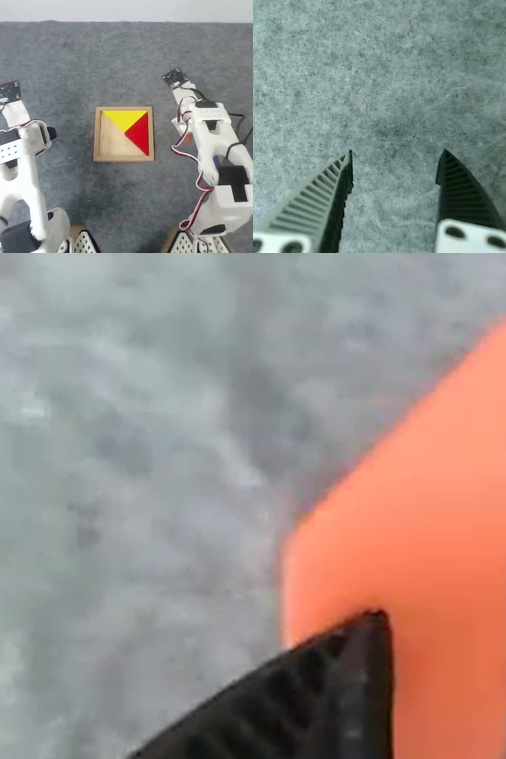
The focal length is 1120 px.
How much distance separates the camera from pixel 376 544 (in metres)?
0.121

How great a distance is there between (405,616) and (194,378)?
0.113 feet

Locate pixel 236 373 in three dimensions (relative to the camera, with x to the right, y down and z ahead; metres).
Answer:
(-0.002, -0.014, 0.121)

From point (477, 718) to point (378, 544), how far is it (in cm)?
2.3

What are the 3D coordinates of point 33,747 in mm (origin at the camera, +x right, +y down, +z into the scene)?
(-24, 26, 131)

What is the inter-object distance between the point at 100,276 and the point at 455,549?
47 millimetres

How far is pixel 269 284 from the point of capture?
11.9 centimetres

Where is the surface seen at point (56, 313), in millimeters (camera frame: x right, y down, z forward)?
(-20, -20, 121)

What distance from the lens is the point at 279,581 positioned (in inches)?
4.93

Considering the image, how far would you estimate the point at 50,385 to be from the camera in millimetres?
122

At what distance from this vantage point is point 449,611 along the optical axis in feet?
0.401

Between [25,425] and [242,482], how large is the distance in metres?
0.023

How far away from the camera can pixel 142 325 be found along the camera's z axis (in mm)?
120

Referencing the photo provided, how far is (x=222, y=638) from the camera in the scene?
0.416 feet

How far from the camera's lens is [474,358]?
11.7 centimetres

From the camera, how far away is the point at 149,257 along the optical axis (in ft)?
0.390

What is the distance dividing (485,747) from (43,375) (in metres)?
0.063
